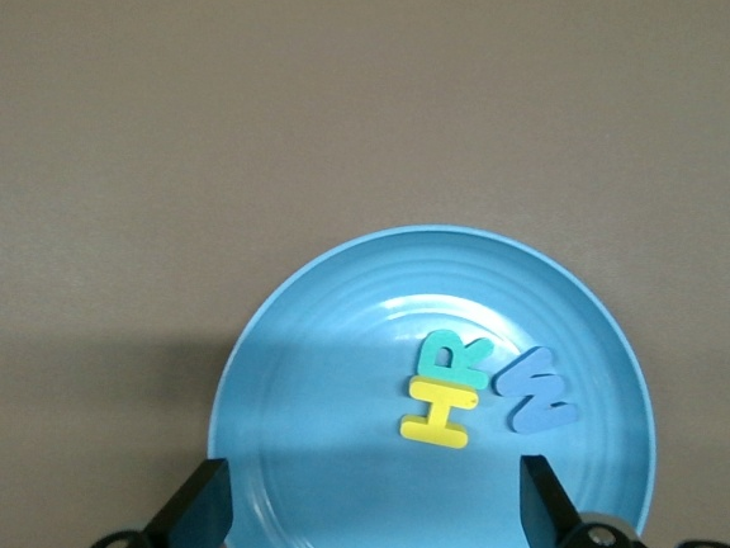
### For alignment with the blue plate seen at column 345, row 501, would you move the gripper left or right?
Left, no doubt.

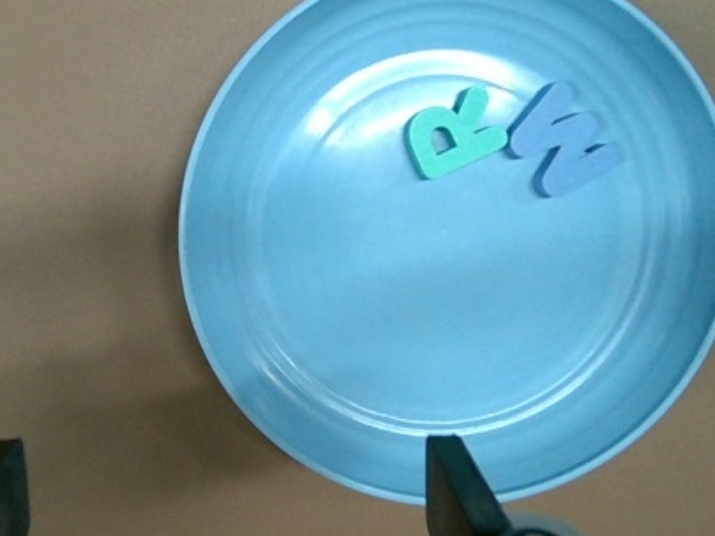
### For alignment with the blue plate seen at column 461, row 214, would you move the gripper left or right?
Right, no doubt.

